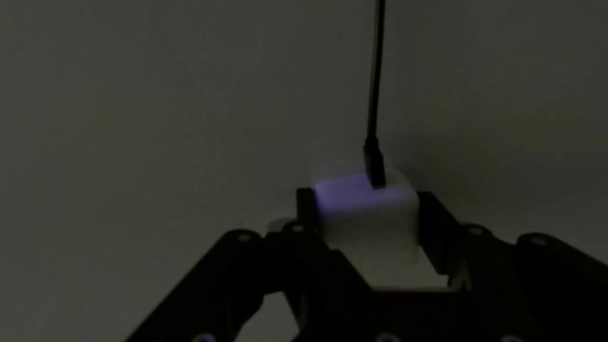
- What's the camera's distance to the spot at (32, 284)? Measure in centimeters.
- Approximately 19.7 cm
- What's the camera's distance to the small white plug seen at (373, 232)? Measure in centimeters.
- Approximately 15.3 cm
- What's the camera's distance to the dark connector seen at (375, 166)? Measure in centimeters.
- Approximately 15.2 cm
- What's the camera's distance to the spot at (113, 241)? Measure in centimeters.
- Approximately 18.4 cm
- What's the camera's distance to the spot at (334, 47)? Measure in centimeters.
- Approximately 14.3 cm
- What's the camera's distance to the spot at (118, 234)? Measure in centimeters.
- Approximately 18.2 cm
